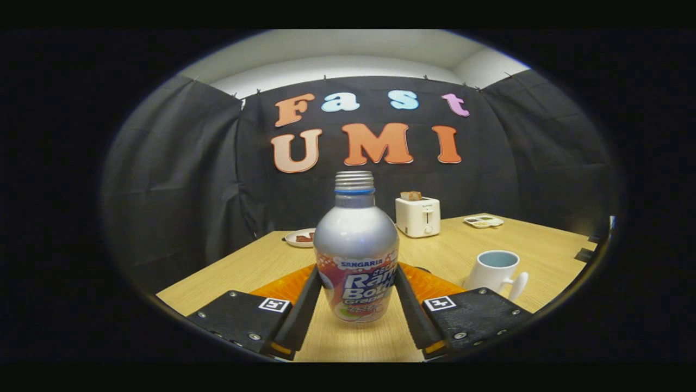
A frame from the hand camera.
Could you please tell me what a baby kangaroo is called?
A baby kangaroo is called a joey.
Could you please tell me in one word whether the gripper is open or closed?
Open
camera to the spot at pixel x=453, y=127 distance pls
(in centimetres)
85.0
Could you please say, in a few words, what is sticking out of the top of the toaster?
A piece of bread
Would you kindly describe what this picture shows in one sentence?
A gripper's fingers are on either side of a metallic bottle on a wooden table, with a mug, a toaster and colorful letters on a black curtain beyond.
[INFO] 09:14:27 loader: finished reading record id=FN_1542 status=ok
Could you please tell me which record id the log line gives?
FN_1542
